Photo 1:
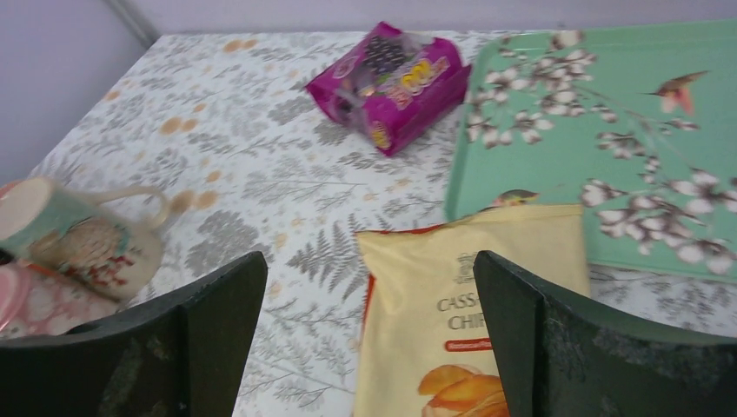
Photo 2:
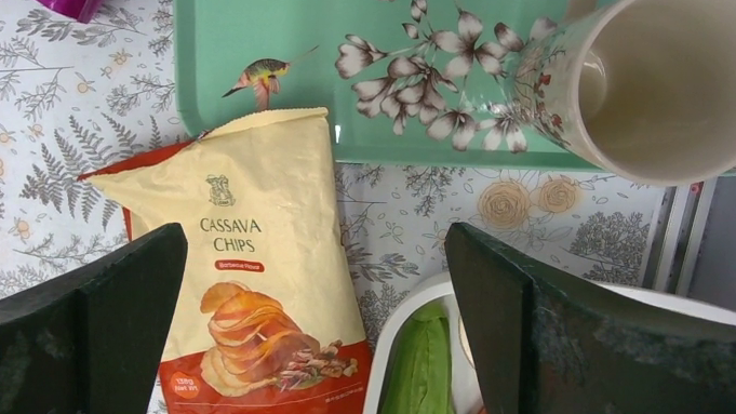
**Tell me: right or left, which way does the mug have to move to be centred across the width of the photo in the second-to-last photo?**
right

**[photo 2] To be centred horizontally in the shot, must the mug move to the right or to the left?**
left

